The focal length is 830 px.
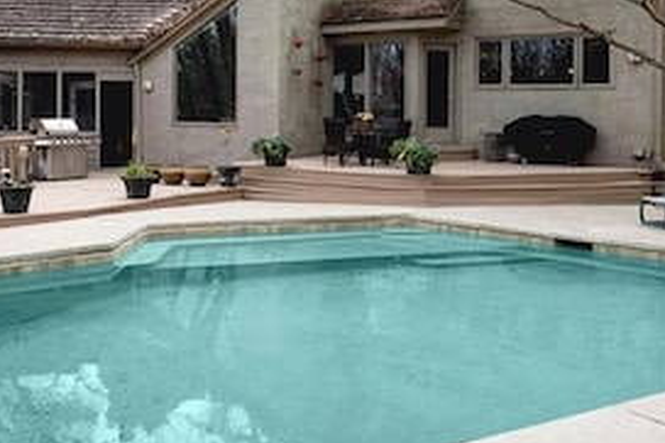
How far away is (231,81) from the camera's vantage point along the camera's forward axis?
18.3 m

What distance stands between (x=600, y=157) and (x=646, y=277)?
7112 mm

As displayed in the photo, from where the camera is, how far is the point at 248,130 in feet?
59.9

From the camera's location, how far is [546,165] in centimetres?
1753

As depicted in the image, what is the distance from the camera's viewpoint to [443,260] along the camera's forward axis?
11889mm

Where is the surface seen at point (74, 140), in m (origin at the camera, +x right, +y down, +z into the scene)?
(-5.65, -1.76, 17.56)

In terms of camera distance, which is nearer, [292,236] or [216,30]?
[292,236]

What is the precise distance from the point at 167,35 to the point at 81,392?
12.8 meters

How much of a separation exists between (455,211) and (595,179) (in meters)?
3.47

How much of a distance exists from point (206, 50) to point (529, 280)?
10141mm

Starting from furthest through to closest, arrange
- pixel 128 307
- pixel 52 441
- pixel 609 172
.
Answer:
pixel 609 172 → pixel 128 307 → pixel 52 441

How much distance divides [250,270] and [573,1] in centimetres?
1010

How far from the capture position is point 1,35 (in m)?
17.6

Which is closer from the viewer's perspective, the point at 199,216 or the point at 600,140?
the point at 199,216

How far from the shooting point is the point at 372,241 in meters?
13.1

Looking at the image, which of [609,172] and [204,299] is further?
[609,172]

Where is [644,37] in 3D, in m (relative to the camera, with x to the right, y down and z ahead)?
(6.16, -3.71, 16.88)

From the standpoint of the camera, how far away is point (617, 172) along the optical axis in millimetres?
16495

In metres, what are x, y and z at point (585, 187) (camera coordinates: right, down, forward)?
(4.62, -0.70, 15.91)

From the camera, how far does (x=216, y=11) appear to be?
1794 centimetres

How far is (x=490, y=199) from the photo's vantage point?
15355mm

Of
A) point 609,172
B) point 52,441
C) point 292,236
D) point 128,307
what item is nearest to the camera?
point 52,441

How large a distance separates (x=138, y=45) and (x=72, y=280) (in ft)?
32.2
